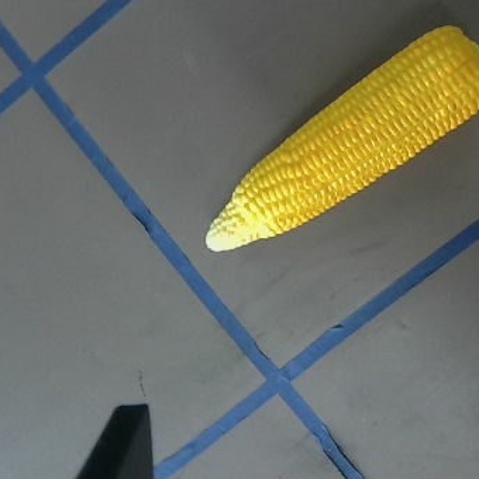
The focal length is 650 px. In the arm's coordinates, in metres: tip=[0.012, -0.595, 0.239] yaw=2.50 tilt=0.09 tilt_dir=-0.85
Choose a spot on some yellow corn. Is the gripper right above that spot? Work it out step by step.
Yellow corn: at (413, 99)
Where the gripper would land: (349, 244)
Error right in the image ≈ 0.033 m
Error up in the image ≈ 0.085 m
Image right, in the arm's axes = (cos(yaw), sin(yaw)) = (cos(2.50), sin(2.50)) = (-0.801, 0.598)
Image up, in the arm's axes = (-sin(yaw), cos(yaw)) = (-0.598, -0.801)
Move = error right × image right + error up × image up = 0.033 × (-0.801, 0.598) + 0.085 × (-0.598, -0.801) = (-0.077, -0.048) m
Target = tip + move = (0.012, -0.595) + (-0.077, -0.048) = (-0.065, -0.643) m
Distance to move = √((-0.077)² + (-0.048)²) = 0.091 m
Lined up (within 0.02 m)? 0.091 ≥ 0.02, so no
